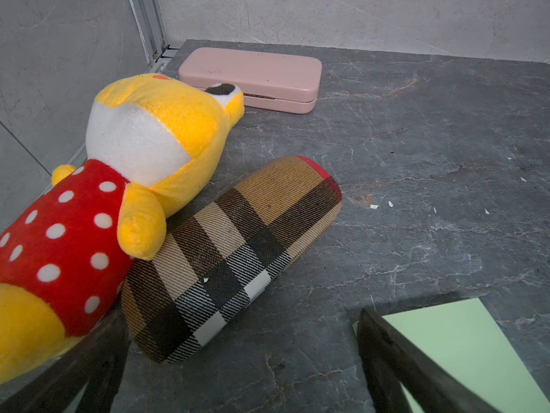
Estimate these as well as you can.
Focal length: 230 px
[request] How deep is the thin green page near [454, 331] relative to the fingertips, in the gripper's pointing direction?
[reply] About 20 mm, forward only.
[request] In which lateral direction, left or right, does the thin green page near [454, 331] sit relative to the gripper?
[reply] Right, I think.
